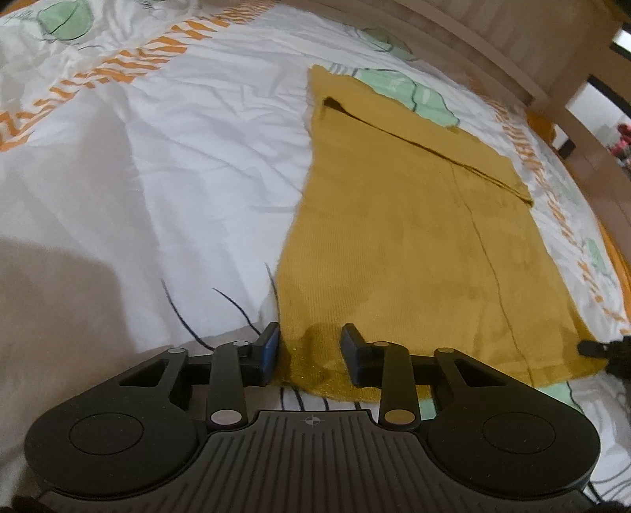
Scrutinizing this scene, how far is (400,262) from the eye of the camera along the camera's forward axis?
0.697 feet

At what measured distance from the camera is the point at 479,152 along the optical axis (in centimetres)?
43.6

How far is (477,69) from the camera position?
3.113ft

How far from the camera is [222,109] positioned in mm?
252

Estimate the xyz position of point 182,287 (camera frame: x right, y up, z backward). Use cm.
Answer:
(-6.7, -1.3, -14.1)

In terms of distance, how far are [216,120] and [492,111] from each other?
91.2 centimetres

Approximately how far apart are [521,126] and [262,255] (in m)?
1.016

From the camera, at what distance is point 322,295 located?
0.568 ft

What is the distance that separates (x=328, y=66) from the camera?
1.401ft

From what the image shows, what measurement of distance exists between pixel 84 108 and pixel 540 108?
1.733 metres

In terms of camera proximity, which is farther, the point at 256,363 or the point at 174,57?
the point at 174,57

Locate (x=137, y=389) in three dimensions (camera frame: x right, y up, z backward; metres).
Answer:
(-0.048, -0.035, -0.065)

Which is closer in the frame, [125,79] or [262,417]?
[262,417]

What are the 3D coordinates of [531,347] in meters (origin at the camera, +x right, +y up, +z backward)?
(0.210, -0.080, -0.215)

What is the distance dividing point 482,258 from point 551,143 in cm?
130.5

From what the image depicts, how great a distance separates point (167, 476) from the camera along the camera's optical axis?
39 millimetres

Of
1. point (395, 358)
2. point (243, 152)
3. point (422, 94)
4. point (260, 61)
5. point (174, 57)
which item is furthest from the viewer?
point (422, 94)

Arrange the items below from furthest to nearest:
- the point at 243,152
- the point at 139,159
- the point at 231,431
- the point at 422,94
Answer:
the point at 422,94
the point at 243,152
the point at 139,159
the point at 231,431

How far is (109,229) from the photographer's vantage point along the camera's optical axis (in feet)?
0.434

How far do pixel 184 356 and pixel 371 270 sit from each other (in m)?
0.139

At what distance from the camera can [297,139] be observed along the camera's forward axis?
0.264 metres

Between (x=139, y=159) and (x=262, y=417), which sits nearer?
(x=262, y=417)

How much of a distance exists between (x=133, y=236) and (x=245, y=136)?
144 millimetres
